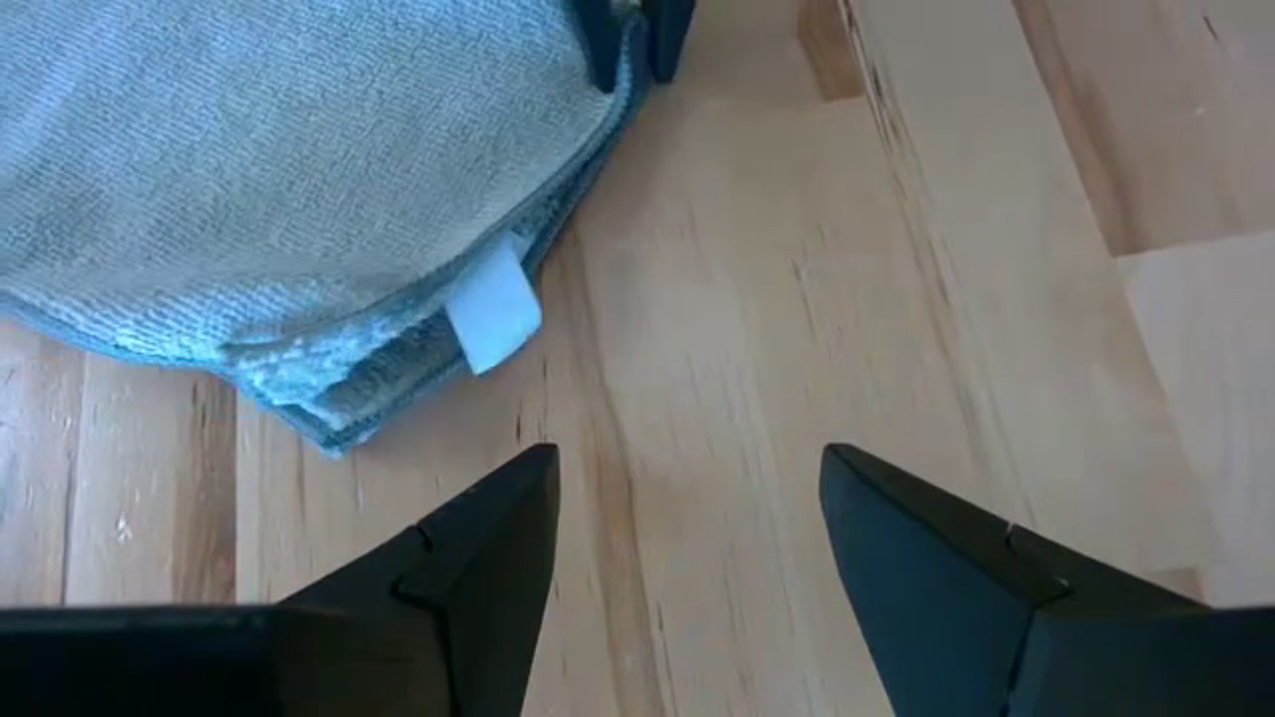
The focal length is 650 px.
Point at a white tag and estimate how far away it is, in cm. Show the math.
Pixel: (491, 315)
Endpoints: (478, 264), (515, 352)
Size in pixels = √((515 - 478)² + (352 - 264)²) = 95 px
Actual size ≈ 2.2 cm
Distance from the camera = focal length · actual size / size in pixels = 650 · 2.2 / 95 = 15.1 cm
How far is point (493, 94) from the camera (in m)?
0.173
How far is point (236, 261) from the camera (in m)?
0.161
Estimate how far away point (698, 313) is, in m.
0.158
